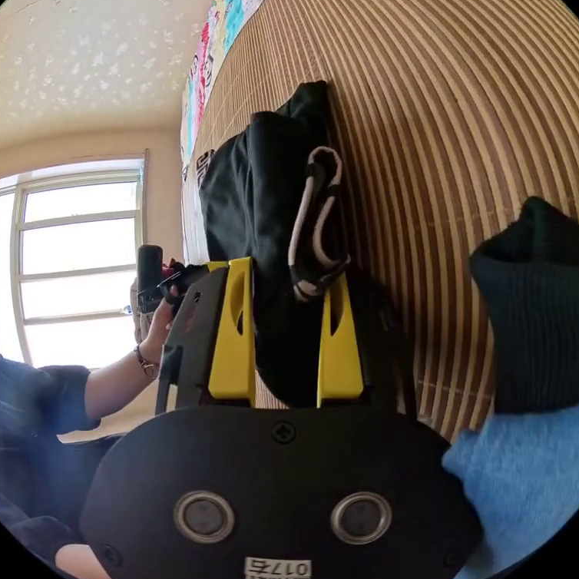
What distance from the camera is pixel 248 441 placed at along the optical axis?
46 mm

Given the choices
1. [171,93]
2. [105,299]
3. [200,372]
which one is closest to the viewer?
[200,372]

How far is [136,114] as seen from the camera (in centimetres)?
105.0

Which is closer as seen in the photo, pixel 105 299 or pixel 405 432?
pixel 405 432

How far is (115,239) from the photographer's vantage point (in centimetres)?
146.9

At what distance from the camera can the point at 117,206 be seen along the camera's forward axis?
1.465m

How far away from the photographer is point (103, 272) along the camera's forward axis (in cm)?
141.7

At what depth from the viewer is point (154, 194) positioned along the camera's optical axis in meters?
1.398

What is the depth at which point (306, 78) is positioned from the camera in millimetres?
146

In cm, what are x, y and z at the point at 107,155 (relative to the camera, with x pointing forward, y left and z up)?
(115.0, 152.7, 107.3)

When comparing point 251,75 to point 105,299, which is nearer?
point 251,75

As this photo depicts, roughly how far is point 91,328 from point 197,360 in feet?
7.069

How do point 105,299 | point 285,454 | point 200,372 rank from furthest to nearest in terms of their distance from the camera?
point 105,299, point 200,372, point 285,454

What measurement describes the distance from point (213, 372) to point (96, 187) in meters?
2.359

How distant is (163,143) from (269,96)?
1.853m

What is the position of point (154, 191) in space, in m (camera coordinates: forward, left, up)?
(1.396, 1.087, 0.765)

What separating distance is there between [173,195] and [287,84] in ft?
5.526

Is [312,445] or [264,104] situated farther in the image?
[264,104]

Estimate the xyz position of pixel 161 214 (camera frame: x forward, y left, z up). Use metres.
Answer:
(1.442, 1.014, 0.573)

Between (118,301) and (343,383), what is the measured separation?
2076 mm

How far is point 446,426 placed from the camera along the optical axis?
0.102 meters

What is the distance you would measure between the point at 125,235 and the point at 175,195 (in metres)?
0.602

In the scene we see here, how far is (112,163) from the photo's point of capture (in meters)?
1.229
